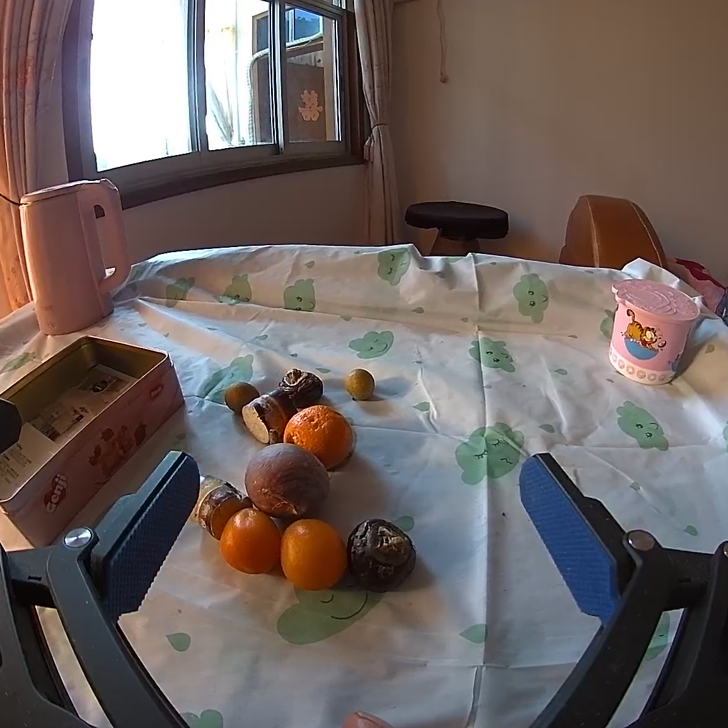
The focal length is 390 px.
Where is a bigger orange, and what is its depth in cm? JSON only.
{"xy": [319, 435], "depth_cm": 24.3}
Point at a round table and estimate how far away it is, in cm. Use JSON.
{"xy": [480, 652], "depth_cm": 13.4}
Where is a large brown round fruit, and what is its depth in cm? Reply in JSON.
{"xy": [286, 479], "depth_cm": 19.6}
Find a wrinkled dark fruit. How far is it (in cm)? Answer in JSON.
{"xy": [380, 551], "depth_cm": 17.4}
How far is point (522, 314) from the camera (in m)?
0.42
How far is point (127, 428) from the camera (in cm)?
25.6
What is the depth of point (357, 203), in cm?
233.0
